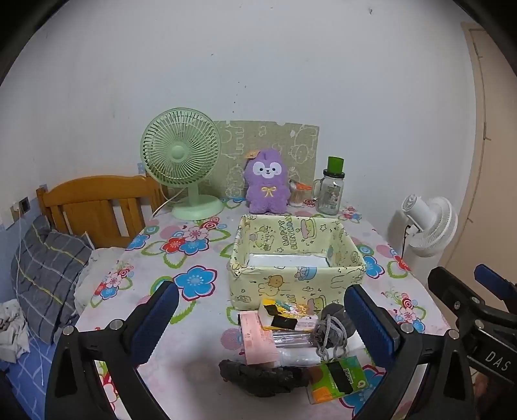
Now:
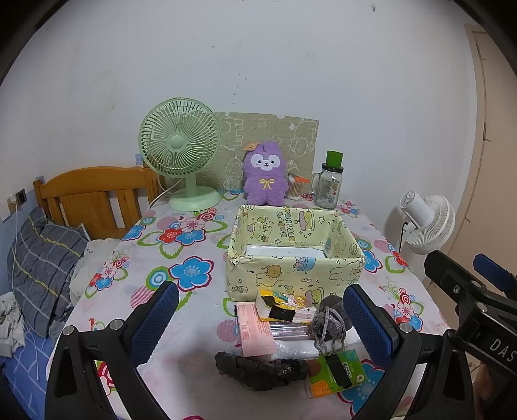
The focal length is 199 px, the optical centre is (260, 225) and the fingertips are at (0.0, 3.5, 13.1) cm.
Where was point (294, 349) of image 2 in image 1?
[296, 357]
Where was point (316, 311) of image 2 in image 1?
[318, 319]
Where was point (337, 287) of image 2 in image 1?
[338, 295]
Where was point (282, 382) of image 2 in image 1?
[284, 389]
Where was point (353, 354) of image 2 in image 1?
[355, 361]
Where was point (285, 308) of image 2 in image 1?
[288, 316]
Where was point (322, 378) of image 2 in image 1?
[324, 385]
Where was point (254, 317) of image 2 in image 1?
[257, 326]
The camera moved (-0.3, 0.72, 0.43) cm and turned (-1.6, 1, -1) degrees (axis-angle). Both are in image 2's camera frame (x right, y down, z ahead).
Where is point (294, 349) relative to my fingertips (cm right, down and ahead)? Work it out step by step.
Same point in image 1: (296, 357)
Lens distortion: too large to triangulate
Estimated depth ~ 21.2 cm
Right of the camera ~ 4.2 cm
Down from the camera ~ 15.6 cm
From the fingertips = (right, down, depth) - fingertips = (4.2, 15.6, 21.2) - (0.0, 3.5, 13.1) = (4.2, 12.1, 8.1) cm
Between the fingers? no
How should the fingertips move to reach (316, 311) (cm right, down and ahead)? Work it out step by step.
Same point in image 1: (318, 319)
Lens distortion: too large to triangulate
Estimated depth ~ 23.8 cm
Right of the camera ~ 7.5 cm
Down from the camera ~ 11.4 cm
From the fingertips = (right, down, depth) - fingertips = (7.5, 11.4, 23.8) - (0.0, 3.5, 13.1) = (7.5, 7.9, 10.7) cm
Between the fingers? no
